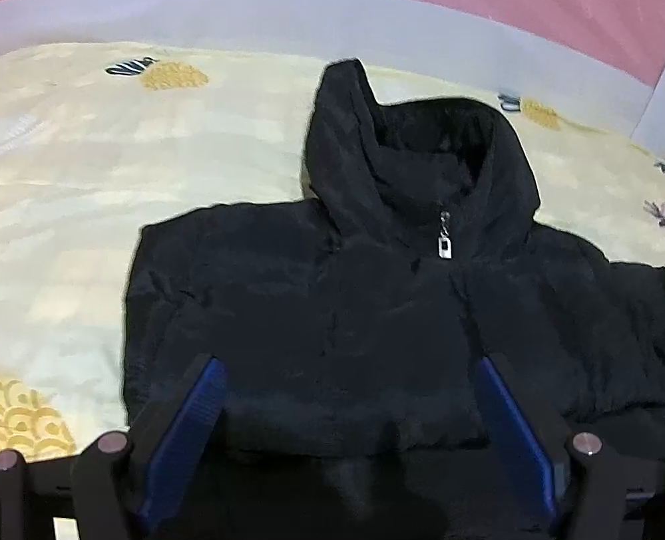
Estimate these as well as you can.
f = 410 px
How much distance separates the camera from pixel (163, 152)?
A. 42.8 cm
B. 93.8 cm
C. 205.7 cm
A
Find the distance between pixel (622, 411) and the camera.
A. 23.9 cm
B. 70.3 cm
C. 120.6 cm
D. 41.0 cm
A
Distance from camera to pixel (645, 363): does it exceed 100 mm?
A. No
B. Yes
B
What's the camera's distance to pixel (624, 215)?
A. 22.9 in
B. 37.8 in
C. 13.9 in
A
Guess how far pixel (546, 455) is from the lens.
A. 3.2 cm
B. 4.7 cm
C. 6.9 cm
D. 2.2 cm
C
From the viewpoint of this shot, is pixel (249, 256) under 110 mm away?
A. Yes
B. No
B
